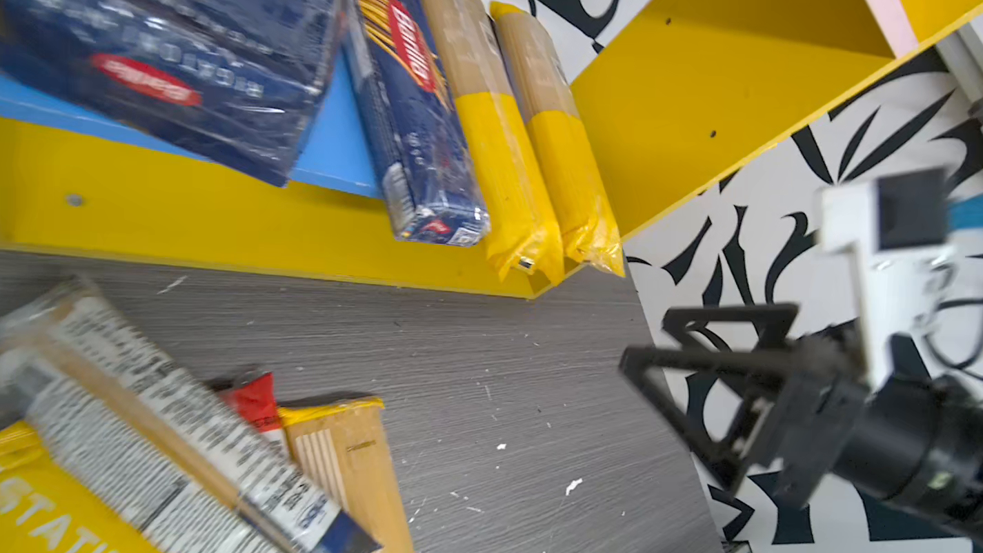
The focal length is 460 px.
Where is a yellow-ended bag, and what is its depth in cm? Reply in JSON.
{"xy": [570, 169], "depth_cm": 42.7}
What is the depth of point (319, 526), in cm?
30.8
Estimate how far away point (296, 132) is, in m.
0.250
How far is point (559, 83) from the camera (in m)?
0.471
